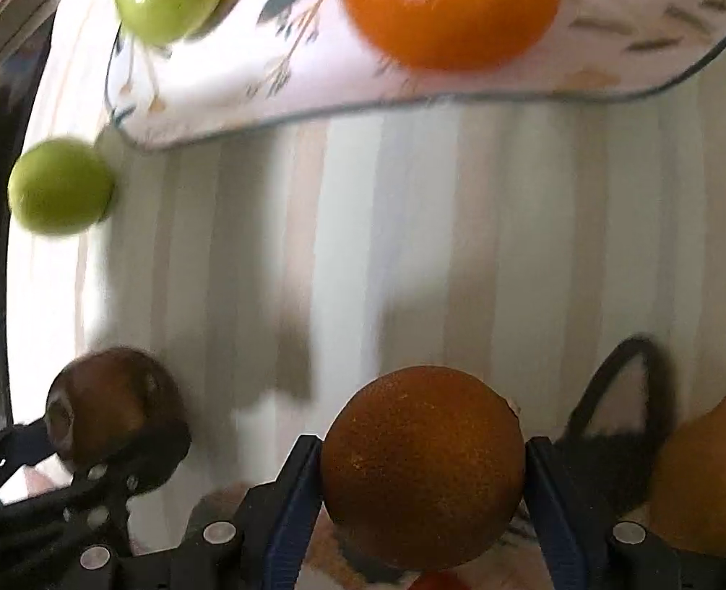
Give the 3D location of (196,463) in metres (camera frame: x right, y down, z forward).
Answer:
(-0.077, 0.073, 0.181)

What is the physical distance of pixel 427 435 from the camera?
89mm

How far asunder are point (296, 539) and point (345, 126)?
12.8cm

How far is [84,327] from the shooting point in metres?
0.219

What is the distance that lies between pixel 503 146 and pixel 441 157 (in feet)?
0.065

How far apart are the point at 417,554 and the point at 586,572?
41 mm

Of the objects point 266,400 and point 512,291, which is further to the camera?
point 266,400

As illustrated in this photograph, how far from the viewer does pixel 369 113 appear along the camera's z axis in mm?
145

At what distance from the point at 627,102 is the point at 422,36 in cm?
6.8

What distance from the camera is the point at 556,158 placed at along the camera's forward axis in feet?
0.393

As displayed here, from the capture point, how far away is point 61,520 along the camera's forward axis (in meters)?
0.108

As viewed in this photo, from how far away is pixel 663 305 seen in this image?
0.349 feet

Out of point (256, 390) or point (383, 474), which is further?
point (256, 390)

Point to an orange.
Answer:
(423,469)

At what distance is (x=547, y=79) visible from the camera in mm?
113

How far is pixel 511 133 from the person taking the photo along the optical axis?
12.5cm

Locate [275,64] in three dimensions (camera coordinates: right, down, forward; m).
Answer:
(-0.036, -0.089, 0.154)

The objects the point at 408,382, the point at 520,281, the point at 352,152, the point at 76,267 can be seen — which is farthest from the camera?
the point at 76,267
